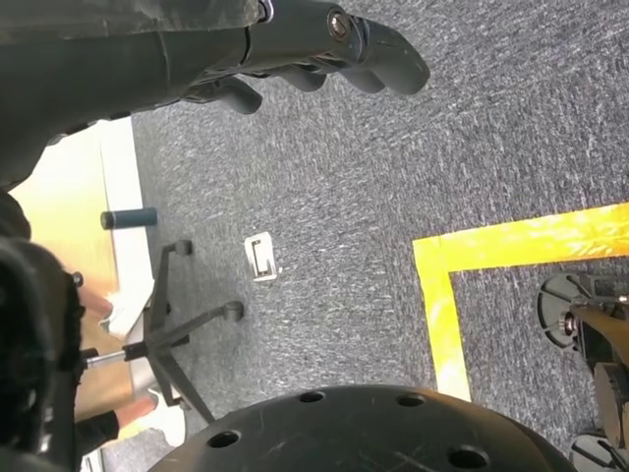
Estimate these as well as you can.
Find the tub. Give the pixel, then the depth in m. No tub in view, so I can't say.
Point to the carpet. 527,128
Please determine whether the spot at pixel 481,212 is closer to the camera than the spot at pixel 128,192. Yes.
